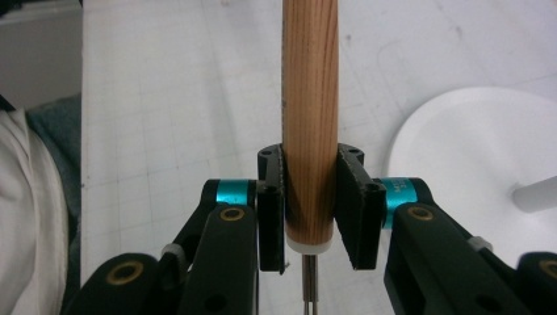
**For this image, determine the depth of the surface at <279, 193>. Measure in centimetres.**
7.2 centimetres

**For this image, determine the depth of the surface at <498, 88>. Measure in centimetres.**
25.3 centimetres

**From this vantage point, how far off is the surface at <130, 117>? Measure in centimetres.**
24.6 centimetres

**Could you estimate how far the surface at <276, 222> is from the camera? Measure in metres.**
0.073 metres

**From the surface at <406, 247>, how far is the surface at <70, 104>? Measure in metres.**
0.427 metres

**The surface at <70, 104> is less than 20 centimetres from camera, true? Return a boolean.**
false

